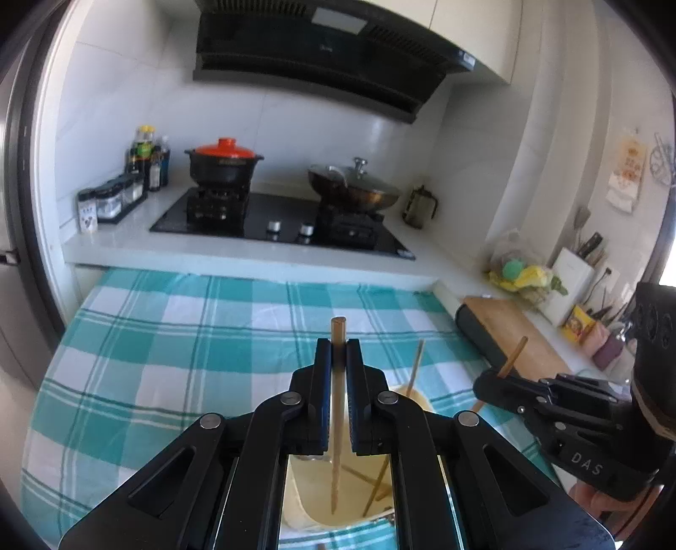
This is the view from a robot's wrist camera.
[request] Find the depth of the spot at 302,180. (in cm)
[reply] 103.1
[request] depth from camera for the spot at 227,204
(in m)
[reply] 0.696
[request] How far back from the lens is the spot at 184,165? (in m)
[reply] 0.849
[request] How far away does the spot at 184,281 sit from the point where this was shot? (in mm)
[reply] 492
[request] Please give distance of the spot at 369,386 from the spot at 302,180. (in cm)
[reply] 106.0
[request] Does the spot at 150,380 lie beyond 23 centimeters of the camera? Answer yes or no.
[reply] Yes
